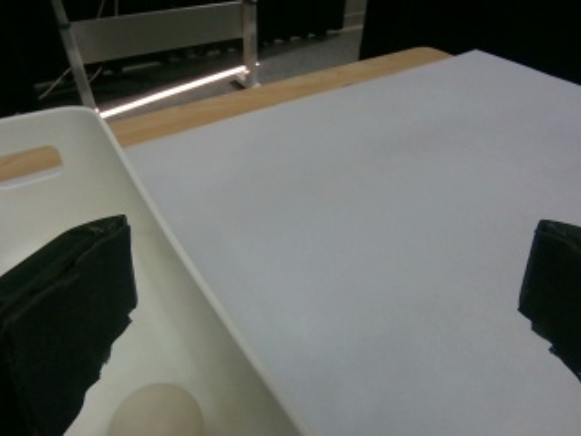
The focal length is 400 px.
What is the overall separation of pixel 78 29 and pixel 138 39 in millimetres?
229

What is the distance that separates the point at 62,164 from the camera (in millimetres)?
258

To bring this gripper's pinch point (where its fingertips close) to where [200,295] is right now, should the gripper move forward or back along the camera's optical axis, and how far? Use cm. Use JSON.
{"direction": "forward", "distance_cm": 3.6}

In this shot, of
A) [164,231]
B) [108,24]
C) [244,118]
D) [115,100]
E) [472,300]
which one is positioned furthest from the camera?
[115,100]

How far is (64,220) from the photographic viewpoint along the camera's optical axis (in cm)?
27.5

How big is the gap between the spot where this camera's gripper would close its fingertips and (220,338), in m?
0.062

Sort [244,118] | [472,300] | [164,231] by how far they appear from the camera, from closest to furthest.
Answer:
[164,231]
[472,300]
[244,118]

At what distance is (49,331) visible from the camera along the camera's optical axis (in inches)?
2.40

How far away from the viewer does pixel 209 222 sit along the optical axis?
1.018ft

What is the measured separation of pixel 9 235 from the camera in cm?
25.9

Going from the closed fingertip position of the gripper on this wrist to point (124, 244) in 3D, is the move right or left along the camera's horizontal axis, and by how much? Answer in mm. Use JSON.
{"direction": "left", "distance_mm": 45}

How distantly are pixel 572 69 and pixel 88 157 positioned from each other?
0.870 meters

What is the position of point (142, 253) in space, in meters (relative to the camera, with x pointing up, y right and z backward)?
(-0.023, -0.098, -0.260)

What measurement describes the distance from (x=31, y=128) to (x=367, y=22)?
1440mm

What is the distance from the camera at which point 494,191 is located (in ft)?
1.168

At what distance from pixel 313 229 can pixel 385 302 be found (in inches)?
3.19

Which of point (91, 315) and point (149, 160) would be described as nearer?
point (91, 315)

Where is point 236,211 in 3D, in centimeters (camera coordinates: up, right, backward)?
(0.5, -4.4, -32.2)

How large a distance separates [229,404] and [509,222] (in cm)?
26.3

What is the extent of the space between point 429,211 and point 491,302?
0.094m

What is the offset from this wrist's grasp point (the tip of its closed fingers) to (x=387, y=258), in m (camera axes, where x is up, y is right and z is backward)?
(-0.022, 0.061, -0.175)

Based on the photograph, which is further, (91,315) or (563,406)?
(563,406)

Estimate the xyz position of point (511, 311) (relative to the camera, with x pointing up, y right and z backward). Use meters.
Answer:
(-0.061, 0.145, -0.257)

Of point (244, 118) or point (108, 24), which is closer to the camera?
point (244, 118)

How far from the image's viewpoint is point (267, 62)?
2.250 metres

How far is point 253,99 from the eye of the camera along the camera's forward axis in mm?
525

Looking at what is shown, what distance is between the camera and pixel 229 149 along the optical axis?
1.279 feet
